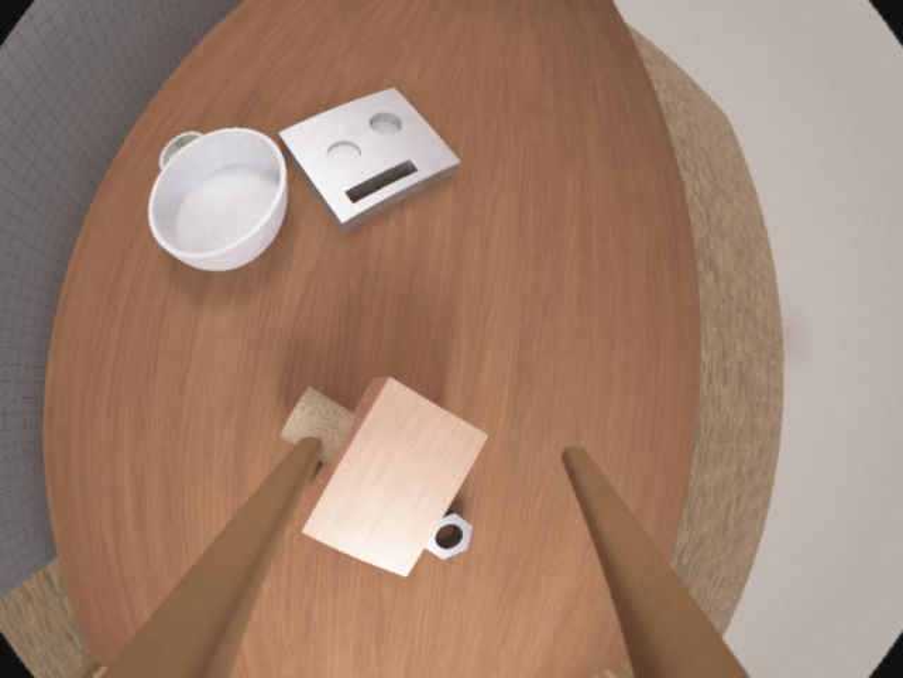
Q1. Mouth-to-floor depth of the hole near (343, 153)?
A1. 0.7 cm

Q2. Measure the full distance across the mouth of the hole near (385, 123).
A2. 3.1 cm

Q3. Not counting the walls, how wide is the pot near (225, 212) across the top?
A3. 10.8 cm

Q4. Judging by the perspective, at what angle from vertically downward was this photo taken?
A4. 21 deg

